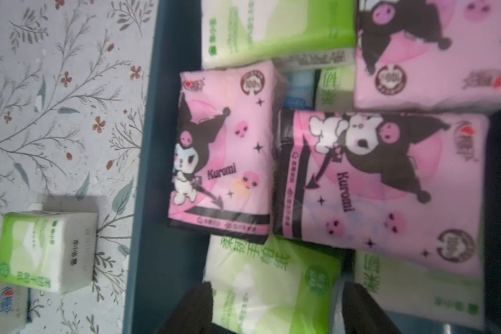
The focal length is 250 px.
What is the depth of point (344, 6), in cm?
9.8
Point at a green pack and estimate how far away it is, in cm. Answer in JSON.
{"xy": [270, 310], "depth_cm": 12.5}
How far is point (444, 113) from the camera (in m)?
0.091
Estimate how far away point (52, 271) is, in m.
0.180
